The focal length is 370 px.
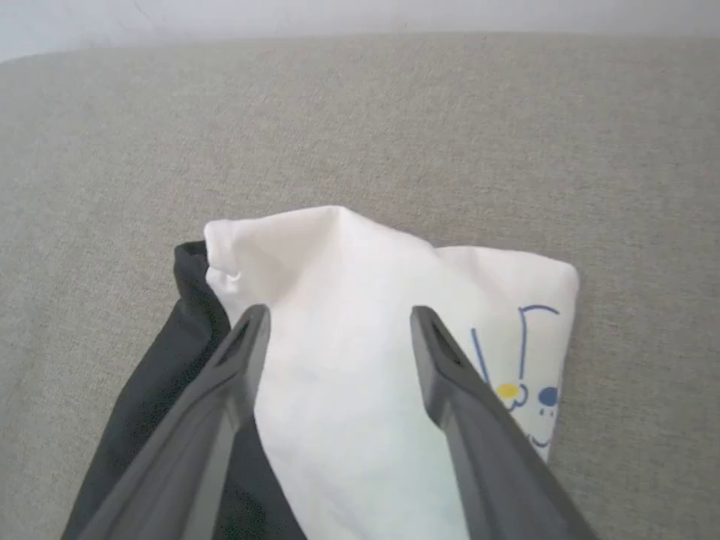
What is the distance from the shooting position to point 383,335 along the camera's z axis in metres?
0.160

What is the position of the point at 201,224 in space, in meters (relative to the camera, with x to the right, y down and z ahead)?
(-0.108, -0.031, 0.245)

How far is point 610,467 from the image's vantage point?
0.533ft

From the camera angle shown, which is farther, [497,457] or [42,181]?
[42,181]

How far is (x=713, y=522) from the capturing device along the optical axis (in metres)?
0.150

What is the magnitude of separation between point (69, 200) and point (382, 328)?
11.11 inches

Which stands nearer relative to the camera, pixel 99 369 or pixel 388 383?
pixel 388 383

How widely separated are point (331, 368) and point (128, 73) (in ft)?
1.308

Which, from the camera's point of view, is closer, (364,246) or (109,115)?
(364,246)

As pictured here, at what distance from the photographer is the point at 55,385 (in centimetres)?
22.0

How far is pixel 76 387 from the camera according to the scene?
8.52 inches

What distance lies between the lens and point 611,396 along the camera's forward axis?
0.173 metres

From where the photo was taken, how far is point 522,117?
0.251 metres

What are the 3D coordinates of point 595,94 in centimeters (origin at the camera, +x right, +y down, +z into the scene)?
(15.9, -11.8, 25.5)

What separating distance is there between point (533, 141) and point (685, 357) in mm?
144

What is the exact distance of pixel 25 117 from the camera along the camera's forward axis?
36.3cm

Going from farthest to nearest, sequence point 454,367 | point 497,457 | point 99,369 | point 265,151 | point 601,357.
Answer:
point 265,151 → point 99,369 → point 601,357 → point 454,367 → point 497,457

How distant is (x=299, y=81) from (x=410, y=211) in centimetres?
16.7

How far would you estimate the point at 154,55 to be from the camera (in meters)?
0.389

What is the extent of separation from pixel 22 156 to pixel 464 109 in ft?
1.304

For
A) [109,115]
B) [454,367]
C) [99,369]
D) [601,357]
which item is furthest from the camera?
[109,115]

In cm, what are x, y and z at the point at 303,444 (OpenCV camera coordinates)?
(-2.5, 7.5, 15.9)

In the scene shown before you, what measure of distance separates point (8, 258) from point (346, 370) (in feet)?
0.961
